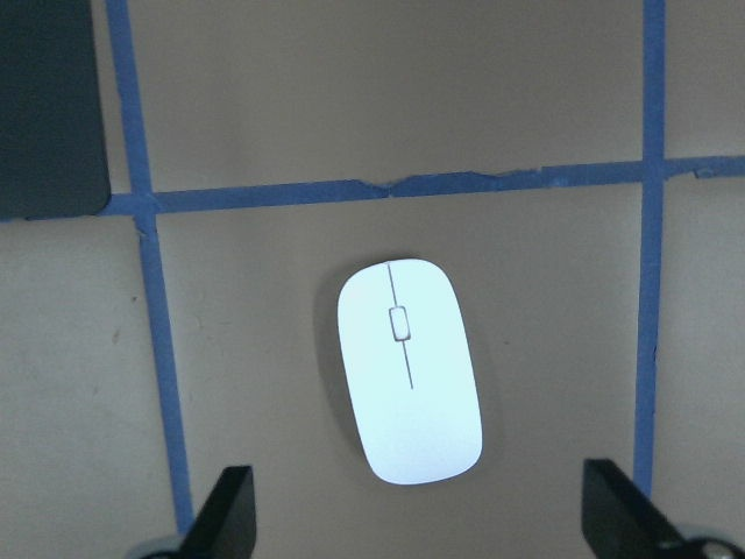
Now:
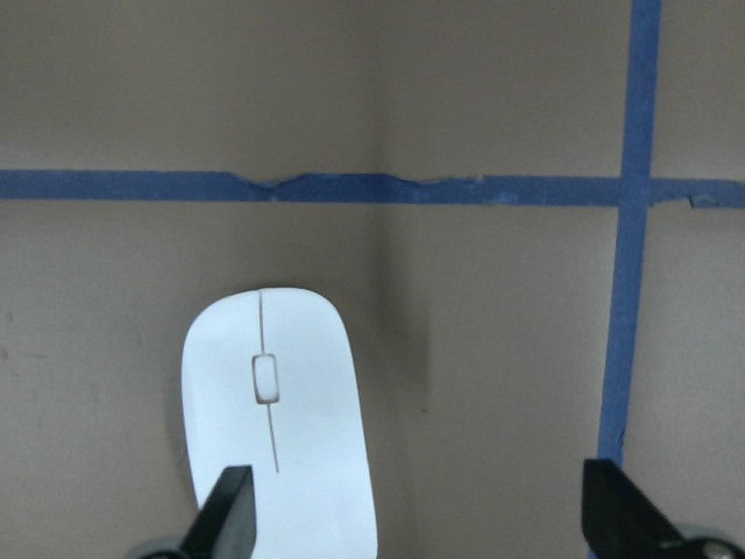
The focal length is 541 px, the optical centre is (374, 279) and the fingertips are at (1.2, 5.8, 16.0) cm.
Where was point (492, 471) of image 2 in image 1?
[559, 384]
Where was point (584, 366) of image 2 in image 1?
[623, 301]
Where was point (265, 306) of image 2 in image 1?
[393, 273]
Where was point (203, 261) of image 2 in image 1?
[342, 244]
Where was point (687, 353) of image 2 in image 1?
[700, 287]
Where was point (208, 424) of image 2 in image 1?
[361, 358]
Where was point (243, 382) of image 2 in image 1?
[384, 327]
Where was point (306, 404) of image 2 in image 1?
[429, 340]
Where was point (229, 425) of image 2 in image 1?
[376, 357]
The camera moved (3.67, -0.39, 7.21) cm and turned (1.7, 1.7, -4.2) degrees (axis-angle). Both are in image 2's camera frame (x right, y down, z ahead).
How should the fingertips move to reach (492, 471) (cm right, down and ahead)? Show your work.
Same point in image 1: (559, 384)
Lens distortion: small
Without the rotation = (559, 384) rotated by (-1.7, -1.7, 4.2) degrees = (534, 412)
Parallax in y = 412 - 471 = -59 px
Pixels from centre = 412 - 279 = 133 px
Depth = (focal length * move down - pixels from centre * move ahead) / parallax = (541 * (-0.39) - 133 * 7.21) / (-59) = (-210.99 - 958.93) / (-59) = -1169.92 / (-59) = 19.8 cm
Right of the camera = (x - centre x) * depth / focal length = (492 - 374) * 19.8 / 541 = 4.3 cm
Down from the camera = (y - centre y) * depth / focal length = (471 - 279) * 19.8 / 541 = 7.0 cm
From the fingertips = (right, down, depth) - fingertips = (4.3, 7.0, 19.8) - (1.2, 5.8, 16.0) = (3.1, 1.2, 3.8) cm
Between the fingers? no
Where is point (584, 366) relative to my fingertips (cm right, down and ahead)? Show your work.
Same point in image 1: (623, 301)
Lens distortion: small
Without the rotation = (623, 301) rotated by (-1.7, -1.7, 4.2) degrees = (601, 334)
Parallax in y = 334 - 366 = -32 px
Pixels from centre = 334 - 279 = 55 px
Depth = (focal length * move down - pixels from centre * move ahead) / parallax = (541 * (-0.39) - 55 * 7.21) / (-32) = (-210.99 - 396.55) / (-32) = -607.54 / (-32) = 19.0 cm
Right of the camera = (x - centre x) * depth / focal length = (584 - 374) * 19.0 / 541 = 7.4 cm
Down from the camera = (y - centre y) * depth / focal length = (366 - 279) * 19.0 / 541 = 3.1 cm
From the fingertips = (right, down, depth) - fingertips = (7.4, 3.1, 19.0) - (1.2, 5.8, 16.0) = (6.2, -2.7, 3.0) cm
Between the fingers? no
